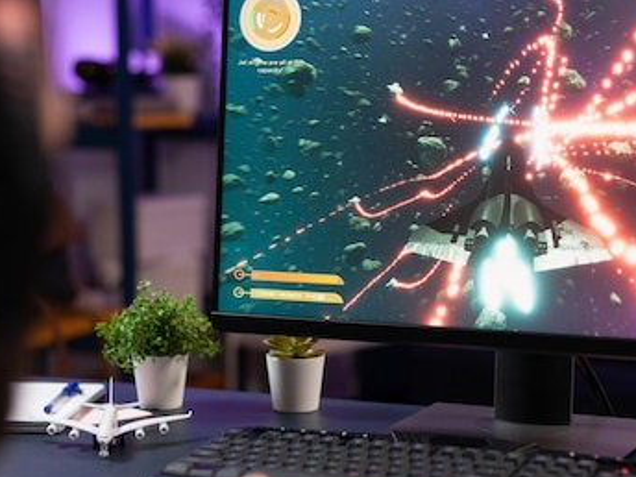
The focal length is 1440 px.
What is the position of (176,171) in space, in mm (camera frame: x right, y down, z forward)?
(-484, -232, 4995)

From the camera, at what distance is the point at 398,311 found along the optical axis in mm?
1442

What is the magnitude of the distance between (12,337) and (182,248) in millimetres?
3963

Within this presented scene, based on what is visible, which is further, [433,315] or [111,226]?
[111,226]

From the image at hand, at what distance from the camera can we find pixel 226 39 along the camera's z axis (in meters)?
1.54

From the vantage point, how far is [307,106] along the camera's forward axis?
1492mm

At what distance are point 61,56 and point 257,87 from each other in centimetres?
324

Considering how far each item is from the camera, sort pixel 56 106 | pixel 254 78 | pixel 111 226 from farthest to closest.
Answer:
pixel 111 226 → pixel 254 78 → pixel 56 106

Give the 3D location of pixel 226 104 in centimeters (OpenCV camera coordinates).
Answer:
(-10, -14, 153)

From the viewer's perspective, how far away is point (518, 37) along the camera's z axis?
1402mm

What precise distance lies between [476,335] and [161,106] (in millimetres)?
3134

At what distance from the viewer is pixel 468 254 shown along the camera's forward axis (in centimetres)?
141

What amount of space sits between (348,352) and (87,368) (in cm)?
87

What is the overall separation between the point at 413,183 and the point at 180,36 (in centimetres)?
350

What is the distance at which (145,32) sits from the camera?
481 centimetres

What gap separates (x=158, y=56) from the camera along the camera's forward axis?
4.56 m

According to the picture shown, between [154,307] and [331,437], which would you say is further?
[154,307]

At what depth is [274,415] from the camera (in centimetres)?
159

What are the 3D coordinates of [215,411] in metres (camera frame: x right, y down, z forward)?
(-0.11, 0.19, 1.62)

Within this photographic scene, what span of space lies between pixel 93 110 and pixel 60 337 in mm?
701

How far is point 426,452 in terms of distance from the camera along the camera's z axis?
1.28 m

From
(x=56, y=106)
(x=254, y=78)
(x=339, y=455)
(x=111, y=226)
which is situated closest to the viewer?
(x=56, y=106)

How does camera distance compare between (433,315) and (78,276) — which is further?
(78,276)
